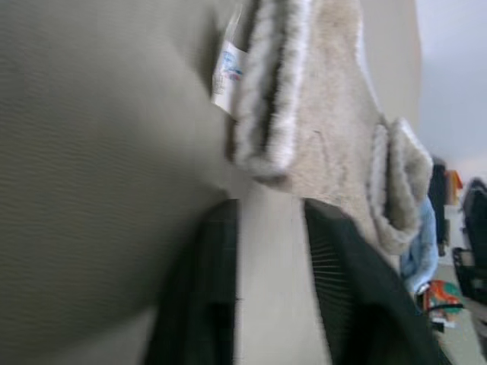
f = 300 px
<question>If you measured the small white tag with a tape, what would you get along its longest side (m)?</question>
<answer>0.020 meters</answer>
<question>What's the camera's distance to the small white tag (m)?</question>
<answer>0.087 meters</answer>
